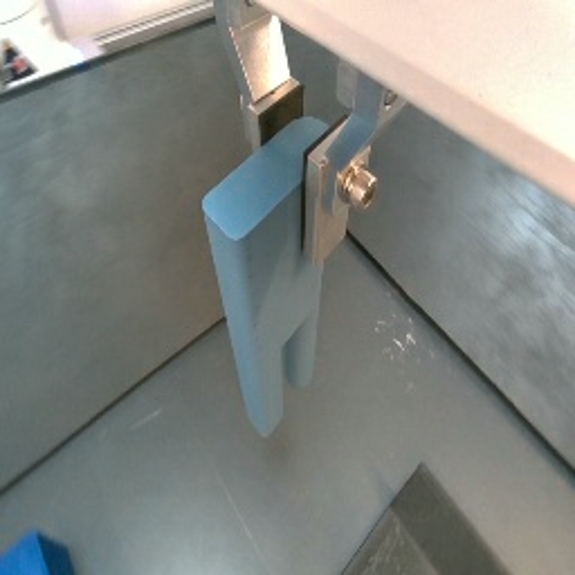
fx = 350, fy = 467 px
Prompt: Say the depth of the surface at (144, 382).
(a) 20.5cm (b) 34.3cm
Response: (b) 34.3cm

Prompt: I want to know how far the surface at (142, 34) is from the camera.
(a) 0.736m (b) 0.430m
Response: (a) 0.736m

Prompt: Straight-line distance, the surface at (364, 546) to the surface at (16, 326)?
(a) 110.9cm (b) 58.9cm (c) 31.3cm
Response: (c) 31.3cm

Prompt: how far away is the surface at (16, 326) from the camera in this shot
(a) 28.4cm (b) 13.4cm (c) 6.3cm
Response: (a) 28.4cm

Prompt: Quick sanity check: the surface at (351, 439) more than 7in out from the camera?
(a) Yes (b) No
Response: (a) Yes

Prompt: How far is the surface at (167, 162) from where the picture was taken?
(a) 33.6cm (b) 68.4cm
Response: (a) 33.6cm

